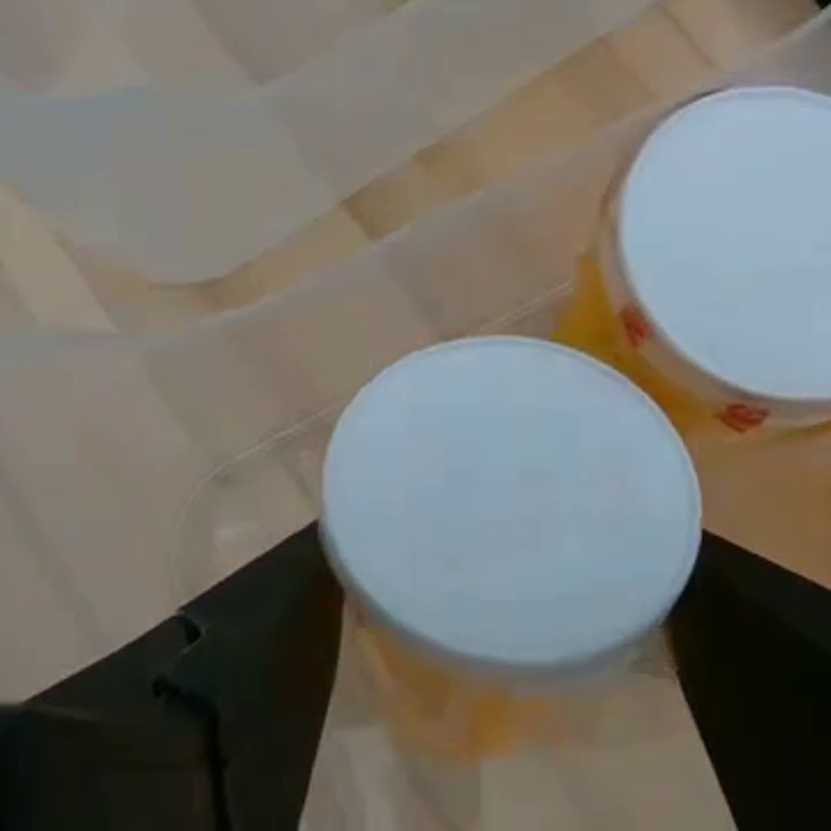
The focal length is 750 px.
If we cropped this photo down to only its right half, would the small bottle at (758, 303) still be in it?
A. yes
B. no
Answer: A. yes
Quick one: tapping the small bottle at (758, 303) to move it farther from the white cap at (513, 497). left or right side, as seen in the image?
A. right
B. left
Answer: B. left
